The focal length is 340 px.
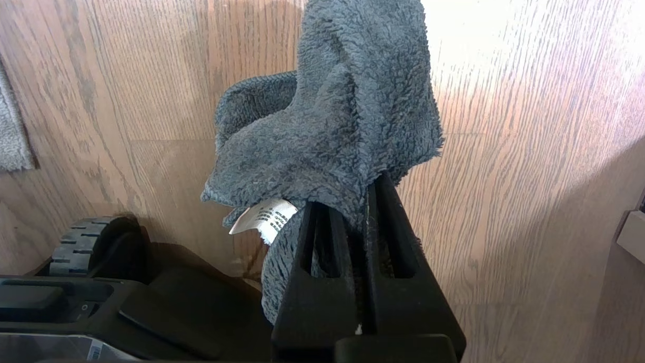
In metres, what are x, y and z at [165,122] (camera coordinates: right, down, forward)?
(-0.222, -0.083, 0.470)

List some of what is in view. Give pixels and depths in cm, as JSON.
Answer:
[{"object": "cloth", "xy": [331, 114], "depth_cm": 11.4}]

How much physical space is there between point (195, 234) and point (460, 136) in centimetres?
43.2

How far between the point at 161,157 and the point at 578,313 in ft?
2.521

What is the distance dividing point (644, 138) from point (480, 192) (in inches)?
9.33

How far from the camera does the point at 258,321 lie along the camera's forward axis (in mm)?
523

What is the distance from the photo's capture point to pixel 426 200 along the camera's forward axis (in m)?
0.515

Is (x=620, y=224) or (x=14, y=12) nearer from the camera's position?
(x=14, y=12)

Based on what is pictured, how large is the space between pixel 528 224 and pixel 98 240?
631 mm

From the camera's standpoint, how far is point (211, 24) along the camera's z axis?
1.374ft

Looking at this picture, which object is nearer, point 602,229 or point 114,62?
point 114,62

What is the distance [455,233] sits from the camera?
1.774 feet

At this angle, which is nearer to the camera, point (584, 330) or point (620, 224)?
point (620, 224)

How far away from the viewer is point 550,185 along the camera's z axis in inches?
20.07

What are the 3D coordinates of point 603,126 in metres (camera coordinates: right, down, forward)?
(0.393, -0.077, 0.472)

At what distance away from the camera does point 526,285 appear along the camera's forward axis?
588mm

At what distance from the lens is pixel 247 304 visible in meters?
0.548

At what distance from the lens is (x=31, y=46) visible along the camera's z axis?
430 millimetres
